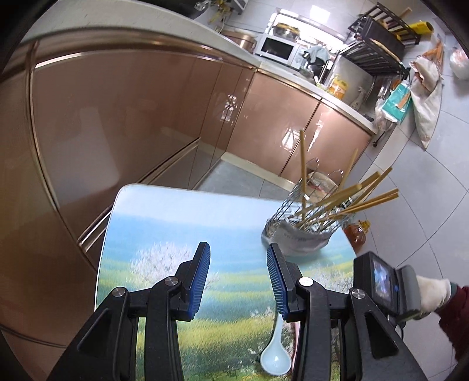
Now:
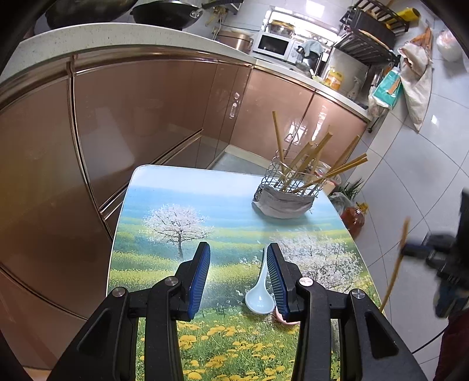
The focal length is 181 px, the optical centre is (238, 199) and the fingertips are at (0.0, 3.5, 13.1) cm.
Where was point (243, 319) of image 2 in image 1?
[257, 378]
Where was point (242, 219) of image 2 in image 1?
[251, 260]
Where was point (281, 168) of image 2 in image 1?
[302, 201]
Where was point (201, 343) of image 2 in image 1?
out of view
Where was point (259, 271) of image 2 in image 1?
[273, 324]
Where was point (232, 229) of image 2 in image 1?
[239, 274]
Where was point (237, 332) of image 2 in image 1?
out of view
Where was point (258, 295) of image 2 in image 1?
[274, 355]
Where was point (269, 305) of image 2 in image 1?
[285, 364]
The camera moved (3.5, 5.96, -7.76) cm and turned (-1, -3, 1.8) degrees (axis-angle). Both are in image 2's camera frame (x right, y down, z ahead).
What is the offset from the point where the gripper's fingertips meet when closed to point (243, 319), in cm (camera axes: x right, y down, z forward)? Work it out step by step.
Match in image 1: (257, 378)
Lens distortion: too large to triangulate
Depth by eye ≈ 24.1 cm
Right of the camera ≈ 0.9 cm
Down from the camera ≈ 19.0 cm
Offset = (right, down, depth) - fingertips = (0.9, 19.0, 24.1) - (0.0, 3.5, 13.1) = (0.9, 15.5, 11.0) cm
Between the fingers? no
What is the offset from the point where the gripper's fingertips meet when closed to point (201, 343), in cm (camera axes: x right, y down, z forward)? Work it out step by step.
Match in image 1: out of view, so can't triangulate
Depth by eye ≈ 19.6 cm
Right of the camera ≈ -5.3 cm
Down from the camera ≈ 20.8 cm
Offset = (right, down, depth) - fingertips = (-5.3, 20.8, 19.6) - (0.0, 3.5, 13.1) = (-5.3, 17.3, 6.5) cm
Between the fingers? no
